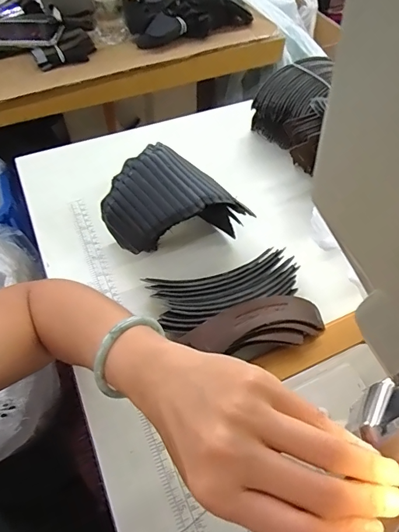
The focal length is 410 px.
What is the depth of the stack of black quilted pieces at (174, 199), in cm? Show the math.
Edge pixels: (135, 156), (233, 238)
Physical size ≈ 14.8 cm
Apparent size = √((233 - 135)² + (238 - 156)²) = 128 px
Depth = focal length × physical size / apparent size = 410 × 14.8 / 128 = 47.4 cm
